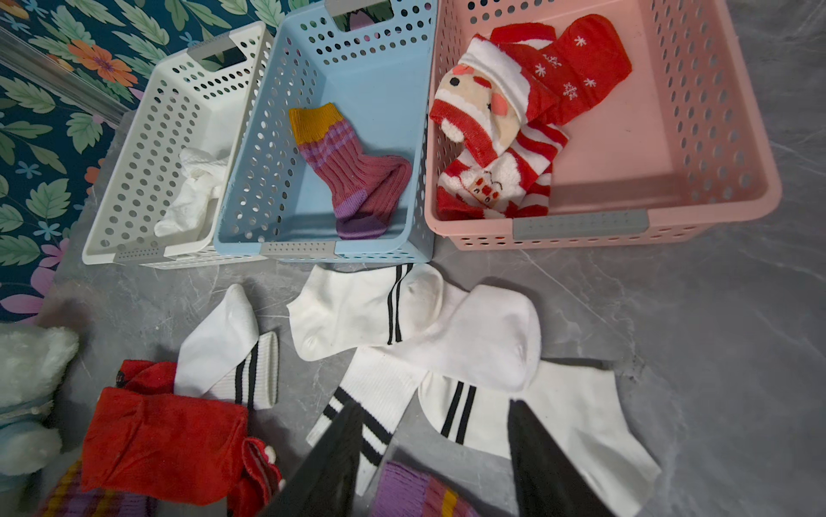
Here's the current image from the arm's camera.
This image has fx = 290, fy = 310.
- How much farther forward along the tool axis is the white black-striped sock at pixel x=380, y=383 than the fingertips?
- approx. 13.4 centimetres
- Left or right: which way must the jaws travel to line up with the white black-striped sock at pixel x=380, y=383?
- left
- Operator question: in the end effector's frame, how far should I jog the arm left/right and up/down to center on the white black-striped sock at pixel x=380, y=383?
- 4.6 centimetres to the left, 14.3 centimetres down
